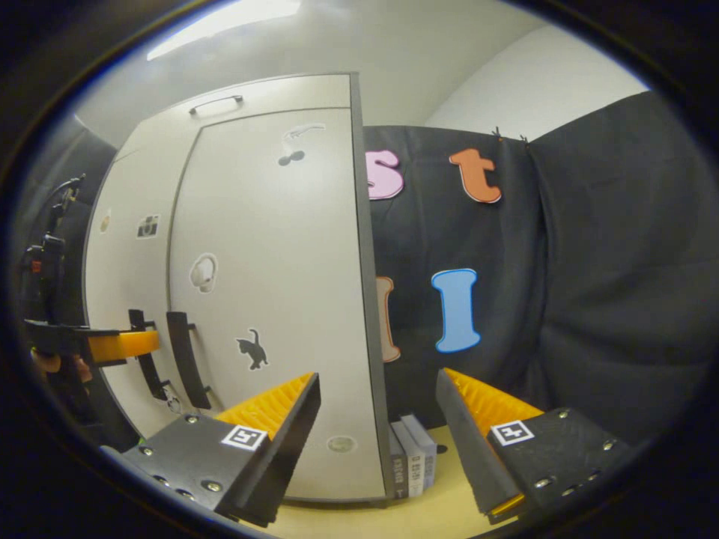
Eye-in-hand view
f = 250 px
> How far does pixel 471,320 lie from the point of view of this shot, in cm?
72.6 cm
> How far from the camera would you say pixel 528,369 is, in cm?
72.6 cm
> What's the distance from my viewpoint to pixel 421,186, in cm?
78.1 cm
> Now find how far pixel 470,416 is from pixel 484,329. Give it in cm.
75.9 cm
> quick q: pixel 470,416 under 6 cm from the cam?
no
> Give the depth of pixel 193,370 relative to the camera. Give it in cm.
20.4 cm
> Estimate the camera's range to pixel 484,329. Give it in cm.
72.1 cm
